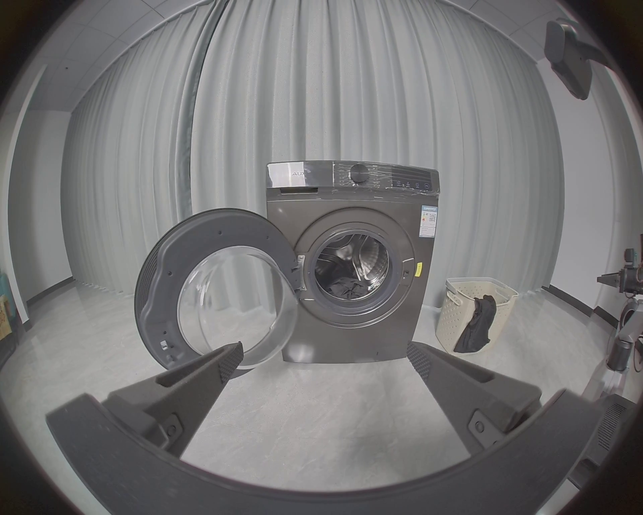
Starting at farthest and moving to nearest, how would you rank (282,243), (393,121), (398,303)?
(393,121) → (398,303) → (282,243)

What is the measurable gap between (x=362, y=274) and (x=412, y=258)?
1.141 ft

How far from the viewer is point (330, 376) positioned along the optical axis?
26.48 inches

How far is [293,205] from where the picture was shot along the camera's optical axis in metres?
0.538

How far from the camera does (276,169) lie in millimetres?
507

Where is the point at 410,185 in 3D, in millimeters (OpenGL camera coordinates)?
(289, 231, -504)

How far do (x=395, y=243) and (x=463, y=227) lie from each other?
31.88 inches

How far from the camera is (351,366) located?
72.4 centimetres

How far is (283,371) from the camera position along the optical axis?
0.694 meters

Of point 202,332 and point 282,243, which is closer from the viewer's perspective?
point 202,332

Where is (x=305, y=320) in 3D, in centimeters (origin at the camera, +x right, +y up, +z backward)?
(-6.0, -24.7, -65.5)

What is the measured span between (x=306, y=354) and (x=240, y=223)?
623mm

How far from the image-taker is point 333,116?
840 mm

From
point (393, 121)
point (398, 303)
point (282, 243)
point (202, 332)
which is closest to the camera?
point (202, 332)

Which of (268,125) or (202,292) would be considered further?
(268,125)

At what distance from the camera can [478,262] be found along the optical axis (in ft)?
3.348

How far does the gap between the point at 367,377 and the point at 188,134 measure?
5.593 feet

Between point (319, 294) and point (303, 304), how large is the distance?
7.8 centimetres

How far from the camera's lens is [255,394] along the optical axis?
565 mm

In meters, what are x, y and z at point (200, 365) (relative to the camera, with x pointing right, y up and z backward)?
(-0.056, -0.050, -0.061)

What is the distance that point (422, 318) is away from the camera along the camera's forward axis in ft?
3.393

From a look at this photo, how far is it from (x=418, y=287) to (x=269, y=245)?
55.8 cm
